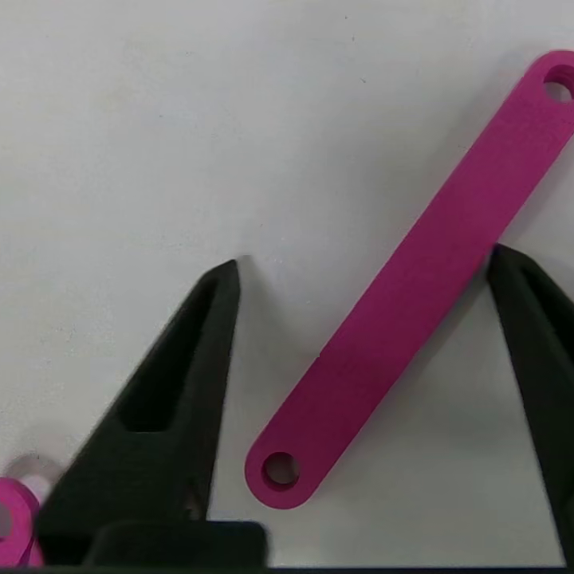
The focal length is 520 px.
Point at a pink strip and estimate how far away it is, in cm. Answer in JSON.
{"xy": [427, 272], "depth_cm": 11.8}
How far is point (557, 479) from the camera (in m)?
0.094
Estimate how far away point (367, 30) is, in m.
0.134
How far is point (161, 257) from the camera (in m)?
0.133
